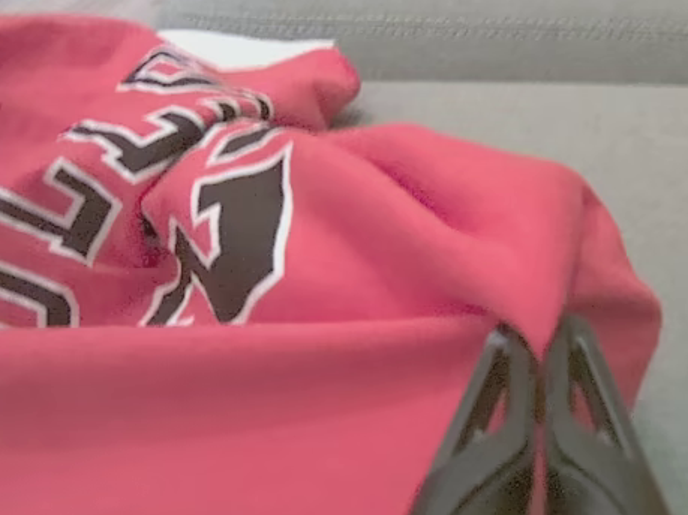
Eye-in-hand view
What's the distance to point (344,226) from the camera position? 5.8 inches
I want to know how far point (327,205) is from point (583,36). 14.3 inches
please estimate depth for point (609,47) 17.7 inches
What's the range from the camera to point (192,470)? 5.5 inches
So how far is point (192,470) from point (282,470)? 0.7 inches
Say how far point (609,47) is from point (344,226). 14.5 inches
